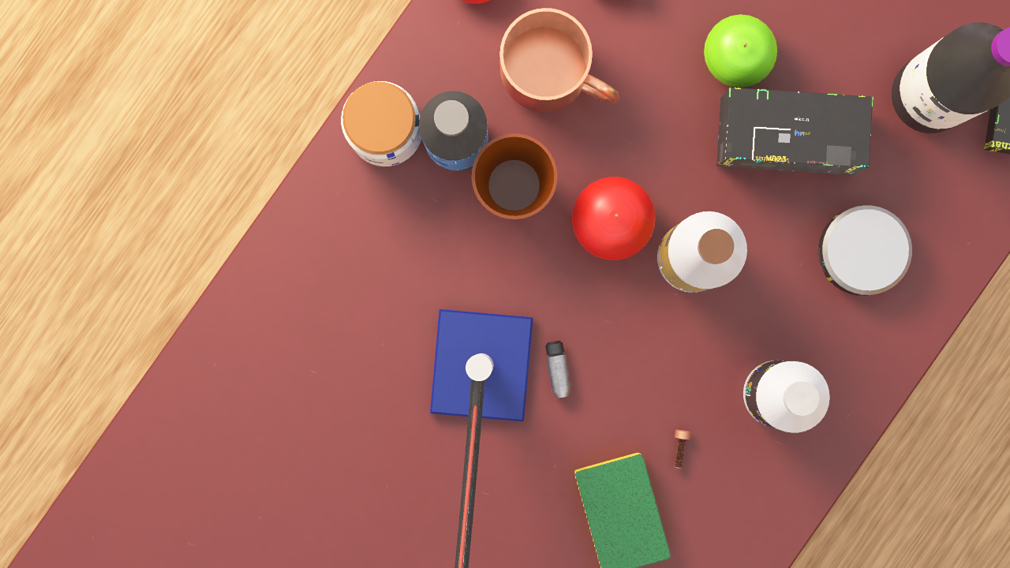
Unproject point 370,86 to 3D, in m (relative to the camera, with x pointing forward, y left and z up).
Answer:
(1.708, 0.123, 0.180)

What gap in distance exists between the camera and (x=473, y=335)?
178.5 cm

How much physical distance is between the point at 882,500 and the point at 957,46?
952 mm

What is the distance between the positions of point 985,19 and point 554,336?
51.8 centimetres

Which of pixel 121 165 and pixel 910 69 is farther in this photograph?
pixel 121 165

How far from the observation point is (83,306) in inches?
95.33

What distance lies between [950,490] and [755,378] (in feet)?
2.542

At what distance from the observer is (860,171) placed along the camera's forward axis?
1.765 metres

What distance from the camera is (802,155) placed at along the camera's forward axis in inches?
68.09

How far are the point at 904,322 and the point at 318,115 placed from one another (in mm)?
924

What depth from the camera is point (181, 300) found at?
2421mm

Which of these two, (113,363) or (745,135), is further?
(113,363)

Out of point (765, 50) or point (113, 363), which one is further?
point (113, 363)

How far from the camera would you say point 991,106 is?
161.8cm

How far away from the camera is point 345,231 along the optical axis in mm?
1803

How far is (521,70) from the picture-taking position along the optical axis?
1.804 meters

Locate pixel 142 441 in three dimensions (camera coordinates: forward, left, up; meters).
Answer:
(1.797, 0.348, -0.151)
